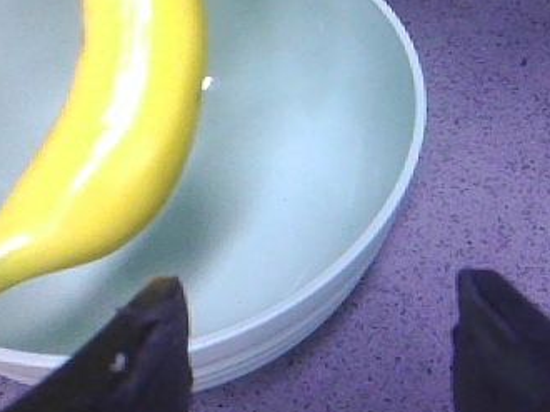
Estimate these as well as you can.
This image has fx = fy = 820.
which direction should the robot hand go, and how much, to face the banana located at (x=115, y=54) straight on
Move 1.8 in to the left and 0.9 in up to align with the banana located at (x=115, y=54).
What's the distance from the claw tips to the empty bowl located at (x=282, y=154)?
9.7 in in a straight line.
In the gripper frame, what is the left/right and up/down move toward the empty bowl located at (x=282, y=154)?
The sideways and vertical offset from the gripper's axis to the empty bowl located at (x=282, y=154) is 0.4 in to the left and 2.4 in down.
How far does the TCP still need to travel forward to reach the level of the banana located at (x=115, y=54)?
3.4 in along the approach axis.
